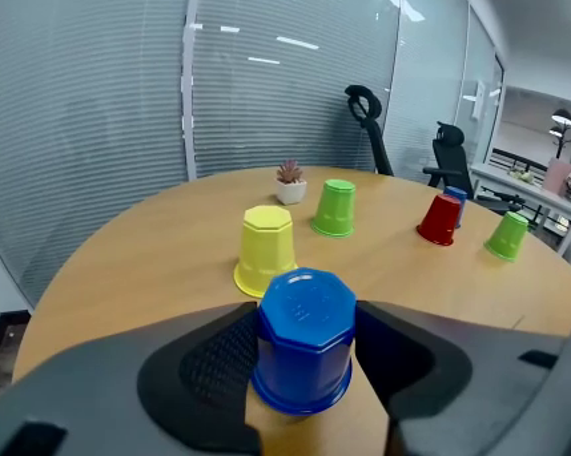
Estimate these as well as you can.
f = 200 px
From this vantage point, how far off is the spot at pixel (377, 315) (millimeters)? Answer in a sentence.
The distance from the camera to the spot at pixel (377, 315) is 77 mm.
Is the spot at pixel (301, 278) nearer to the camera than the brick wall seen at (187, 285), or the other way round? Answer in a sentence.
I don't see any brick wall in this image.
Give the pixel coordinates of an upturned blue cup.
(305, 335)
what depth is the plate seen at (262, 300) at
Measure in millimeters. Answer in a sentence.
I can't answer that: there isn't a plate in the photo.
